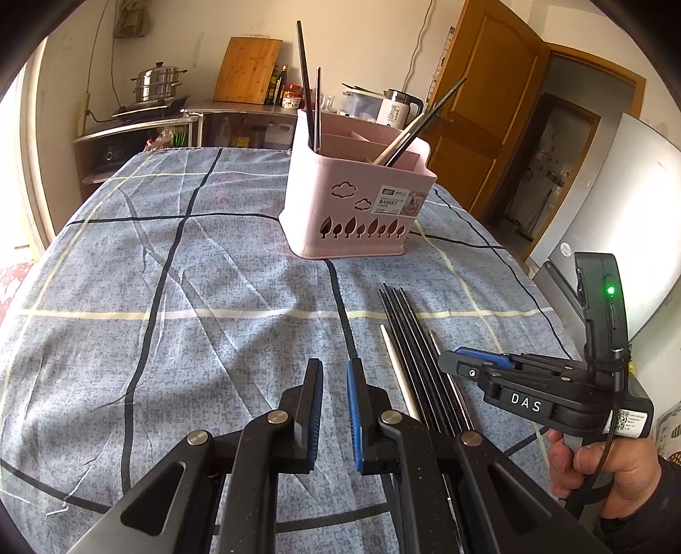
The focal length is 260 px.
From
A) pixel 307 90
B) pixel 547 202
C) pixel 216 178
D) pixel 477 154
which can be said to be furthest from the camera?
pixel 547 202

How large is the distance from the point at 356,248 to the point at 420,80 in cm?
173.8

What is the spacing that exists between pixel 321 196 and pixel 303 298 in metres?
0.095

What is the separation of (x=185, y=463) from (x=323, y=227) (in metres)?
0.235

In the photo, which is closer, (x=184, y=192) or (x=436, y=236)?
(x=184, y=192)

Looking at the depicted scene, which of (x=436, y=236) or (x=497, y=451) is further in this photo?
(x=436, y=236)

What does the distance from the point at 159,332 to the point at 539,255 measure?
3126 millimetres

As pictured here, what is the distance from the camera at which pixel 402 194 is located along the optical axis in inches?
10.06

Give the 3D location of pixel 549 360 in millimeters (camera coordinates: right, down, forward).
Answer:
(174, 51, 158)

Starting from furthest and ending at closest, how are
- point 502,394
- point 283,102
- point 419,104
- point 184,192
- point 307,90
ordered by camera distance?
point 283,102, point 419,104, point 184,192, point 307,90, point 502,394

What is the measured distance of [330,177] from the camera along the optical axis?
21.2 cm

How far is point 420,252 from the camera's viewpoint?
33.6cm

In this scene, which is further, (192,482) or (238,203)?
(238,203)

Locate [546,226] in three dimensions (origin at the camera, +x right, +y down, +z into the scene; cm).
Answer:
(223.4, -76.8, 205.9)

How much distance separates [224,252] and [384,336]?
17.1 cm

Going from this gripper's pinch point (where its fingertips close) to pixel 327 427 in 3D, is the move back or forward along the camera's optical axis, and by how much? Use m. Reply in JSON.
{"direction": "forward", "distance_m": 0.025}

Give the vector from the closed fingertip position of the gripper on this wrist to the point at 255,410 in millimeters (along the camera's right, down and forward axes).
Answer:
(-52, 36, 20)

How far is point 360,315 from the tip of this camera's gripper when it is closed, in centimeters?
10.3

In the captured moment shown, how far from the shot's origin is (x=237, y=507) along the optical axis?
43 mm

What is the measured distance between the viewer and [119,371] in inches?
5.24

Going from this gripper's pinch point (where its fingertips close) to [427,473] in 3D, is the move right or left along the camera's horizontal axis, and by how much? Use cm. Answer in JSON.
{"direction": "right", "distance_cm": 2.4}

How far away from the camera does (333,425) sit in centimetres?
15.7

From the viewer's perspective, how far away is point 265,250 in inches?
10.08

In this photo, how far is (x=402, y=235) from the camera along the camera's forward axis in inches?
12.12

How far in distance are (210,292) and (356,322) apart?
5.03 inches

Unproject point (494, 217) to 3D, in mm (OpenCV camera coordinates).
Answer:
(2012, -1029, 2809)

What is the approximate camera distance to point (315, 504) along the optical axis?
118 mm
